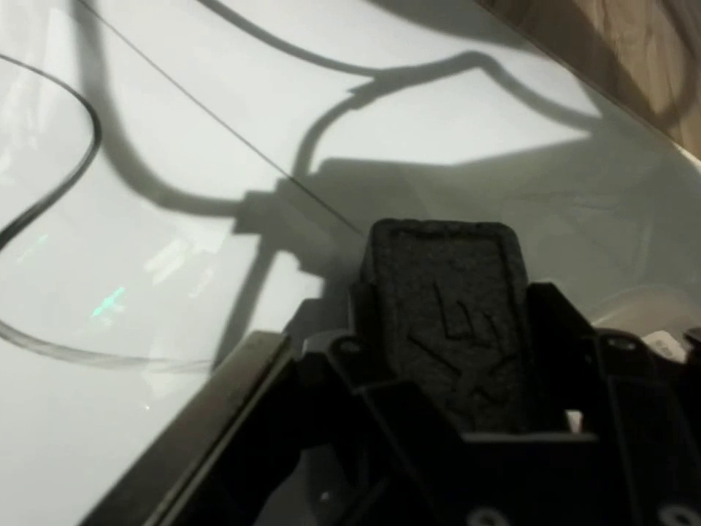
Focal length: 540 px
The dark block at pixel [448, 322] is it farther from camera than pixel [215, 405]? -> yes
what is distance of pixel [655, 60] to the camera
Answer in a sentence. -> The camera is 594 millimeters from pixel [655, 60].
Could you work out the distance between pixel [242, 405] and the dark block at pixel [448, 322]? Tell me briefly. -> Around 70 millimeters, point to point.
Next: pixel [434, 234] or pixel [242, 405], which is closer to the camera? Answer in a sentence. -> It's pixel [242, 405].
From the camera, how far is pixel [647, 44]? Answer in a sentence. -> Its depth is about 608 millimeters.
